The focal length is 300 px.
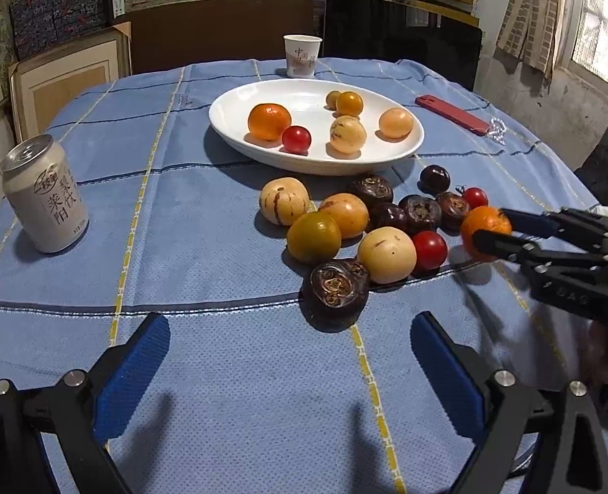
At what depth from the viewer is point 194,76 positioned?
50.7cm

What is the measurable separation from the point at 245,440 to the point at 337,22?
56.92 inches

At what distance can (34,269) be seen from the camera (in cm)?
18.2

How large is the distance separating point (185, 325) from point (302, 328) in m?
0.075

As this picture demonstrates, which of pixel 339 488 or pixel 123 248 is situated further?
pixel 123 248

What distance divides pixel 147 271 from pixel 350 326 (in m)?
0.151

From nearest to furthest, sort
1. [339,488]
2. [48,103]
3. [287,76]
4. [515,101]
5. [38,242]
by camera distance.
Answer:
[339,488], [38,242], [287,76], [48,103], [515,101]

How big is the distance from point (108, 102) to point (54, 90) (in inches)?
37.03

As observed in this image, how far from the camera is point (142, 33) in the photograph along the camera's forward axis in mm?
899

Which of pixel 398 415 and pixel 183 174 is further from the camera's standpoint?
pixel 183 174

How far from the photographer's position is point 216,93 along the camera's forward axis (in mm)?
442

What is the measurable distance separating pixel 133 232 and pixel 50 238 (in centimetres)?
7.9

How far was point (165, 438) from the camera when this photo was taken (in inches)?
5.05

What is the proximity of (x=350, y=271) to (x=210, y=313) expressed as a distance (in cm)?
9.5

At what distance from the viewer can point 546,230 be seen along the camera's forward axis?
184mm

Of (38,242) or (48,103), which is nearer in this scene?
(38,242)

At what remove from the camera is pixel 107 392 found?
62 millimetres

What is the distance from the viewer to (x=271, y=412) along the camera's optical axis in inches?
5.83

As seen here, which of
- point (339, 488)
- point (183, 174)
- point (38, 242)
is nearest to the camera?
point (339, 488)

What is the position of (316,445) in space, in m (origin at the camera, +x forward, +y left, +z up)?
(0.137, -0.008, -0.108)

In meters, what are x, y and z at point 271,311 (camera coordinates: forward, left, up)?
(0.193, 0.021, -0.042)

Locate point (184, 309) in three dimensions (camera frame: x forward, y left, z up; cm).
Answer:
(18.6, 7.9, -4.2)

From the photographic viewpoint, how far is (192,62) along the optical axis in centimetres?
106.6
